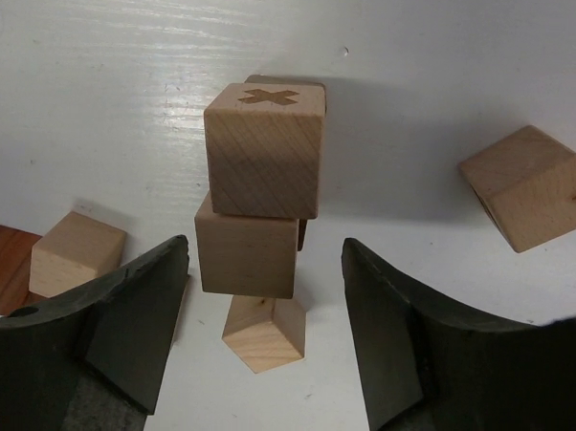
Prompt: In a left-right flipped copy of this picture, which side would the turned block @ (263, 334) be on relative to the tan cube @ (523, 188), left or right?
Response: right

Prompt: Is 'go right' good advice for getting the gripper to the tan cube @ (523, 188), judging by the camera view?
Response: yes

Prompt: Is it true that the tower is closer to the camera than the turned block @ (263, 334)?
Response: yes

